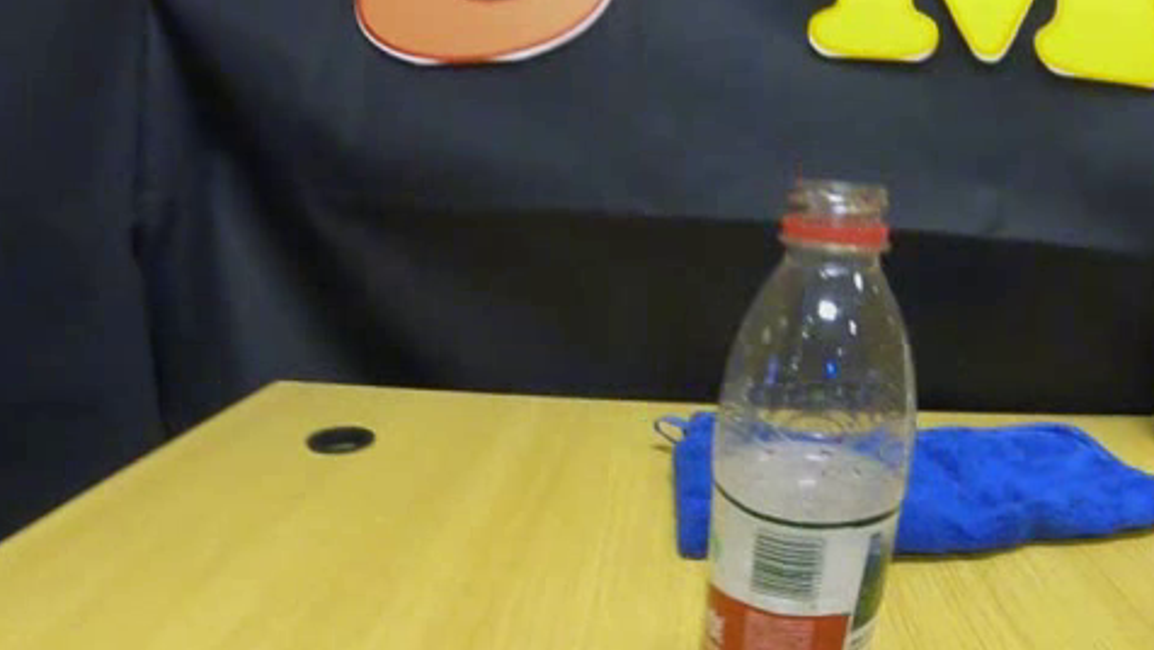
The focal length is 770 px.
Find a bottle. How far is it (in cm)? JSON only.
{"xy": [810, 464], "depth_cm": 20.3}
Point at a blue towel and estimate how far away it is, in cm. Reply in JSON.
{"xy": [1014, 481], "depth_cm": 44.5}
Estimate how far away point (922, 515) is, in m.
0.402
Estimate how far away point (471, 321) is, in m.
0.649
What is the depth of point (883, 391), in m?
0.201
